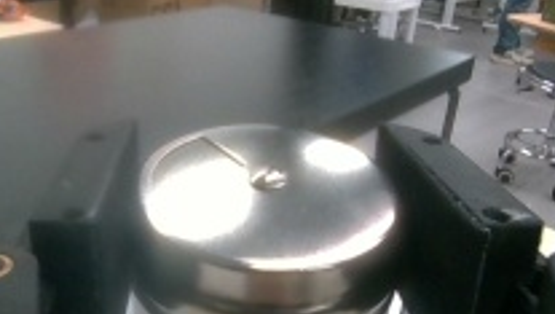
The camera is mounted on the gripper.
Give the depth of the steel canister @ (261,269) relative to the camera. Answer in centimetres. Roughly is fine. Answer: 7 centimetres.
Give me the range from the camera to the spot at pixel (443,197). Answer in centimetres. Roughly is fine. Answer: 8 centimetres.
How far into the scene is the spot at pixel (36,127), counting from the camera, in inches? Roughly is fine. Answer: 8 inches.
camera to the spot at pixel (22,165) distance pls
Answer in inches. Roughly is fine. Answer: 7 inches.
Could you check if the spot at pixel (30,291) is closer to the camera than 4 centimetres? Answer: No.
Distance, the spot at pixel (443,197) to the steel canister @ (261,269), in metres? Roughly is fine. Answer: 0.03 metres.
